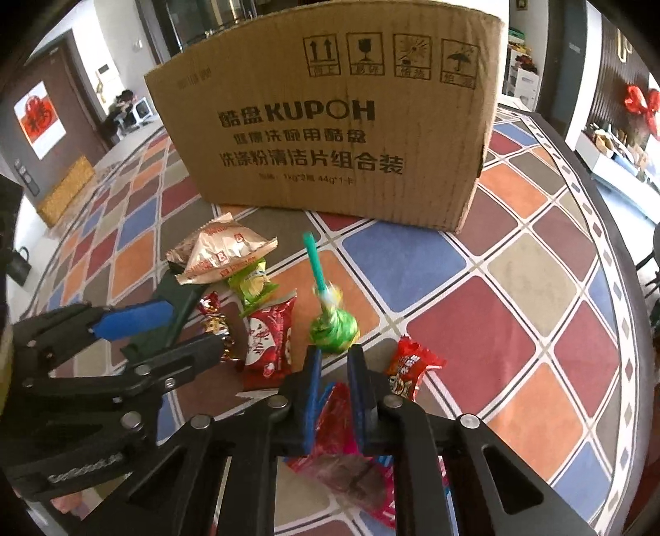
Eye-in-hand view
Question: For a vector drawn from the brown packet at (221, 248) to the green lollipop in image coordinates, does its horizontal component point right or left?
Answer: Right.

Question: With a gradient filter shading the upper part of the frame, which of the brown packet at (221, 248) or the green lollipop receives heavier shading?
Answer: The brown packet.

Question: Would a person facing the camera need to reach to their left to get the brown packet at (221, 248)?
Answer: No.

